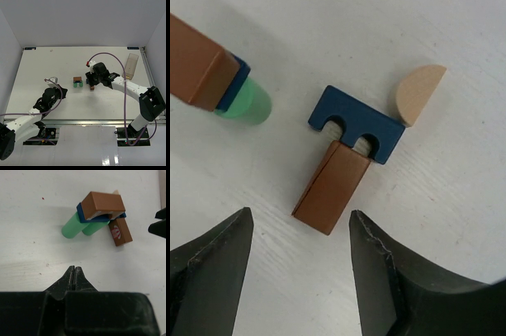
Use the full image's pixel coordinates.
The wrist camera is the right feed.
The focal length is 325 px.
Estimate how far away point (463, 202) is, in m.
0.25
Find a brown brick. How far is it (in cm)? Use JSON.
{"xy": [332, 186], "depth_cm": 21.8}
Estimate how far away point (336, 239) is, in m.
0.25
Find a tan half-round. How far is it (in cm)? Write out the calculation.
Location: (419, 93)
Opposite edges: (399, 114), (429, 64)
Size in pixels = √((429 - 399)² + (114 - 64)²) = 58 px
Real size ≈ 3.7 cm
Distance = focal length · real size / size in pixels = 325 · 3.7 / 58 = 20.7 cm
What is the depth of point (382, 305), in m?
0.08
